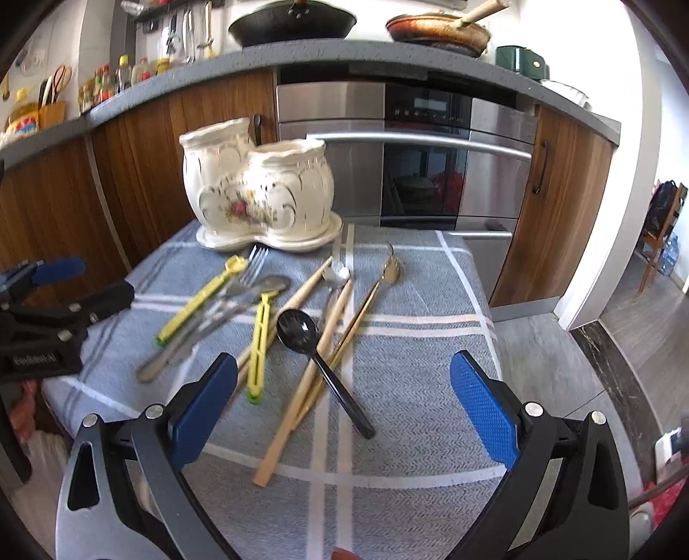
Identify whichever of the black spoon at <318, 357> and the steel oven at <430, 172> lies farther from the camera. The steel oven lies farther out.
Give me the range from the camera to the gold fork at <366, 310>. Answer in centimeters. About 22 centimeters from the camera.
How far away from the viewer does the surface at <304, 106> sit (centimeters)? 40 centimeters.
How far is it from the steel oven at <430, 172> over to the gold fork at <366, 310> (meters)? Close to 0.42 meters.
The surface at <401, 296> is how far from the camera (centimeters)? The surface at <401, 296> sits about 24 centimeters away.
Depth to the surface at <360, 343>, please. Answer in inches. It's about 8 inches away.
